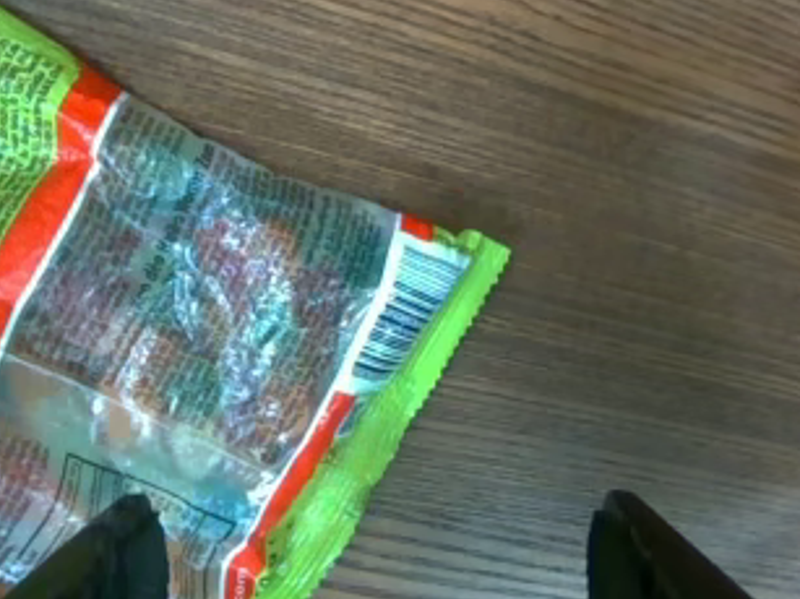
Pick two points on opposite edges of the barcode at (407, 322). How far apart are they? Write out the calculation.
Actual size: about 3.2 cm
Edge pixels: (386, 378), (436, 247)
Apparent size = sqrt((436 - 386)^2 + (378 - 247)^2) = 140 px
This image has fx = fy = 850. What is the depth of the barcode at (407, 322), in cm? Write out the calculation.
Depth = focal length * actual size / apparent size = 850 * 3.2 / 140 = 19.4 cm
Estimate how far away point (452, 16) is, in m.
0.201
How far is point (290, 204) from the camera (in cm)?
17.9
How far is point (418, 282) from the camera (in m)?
0.188
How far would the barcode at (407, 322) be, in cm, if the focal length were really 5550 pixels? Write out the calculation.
Depth = focal length * actual size / apparent size = 5550 * 3.2 / 140 = 126.9 cm
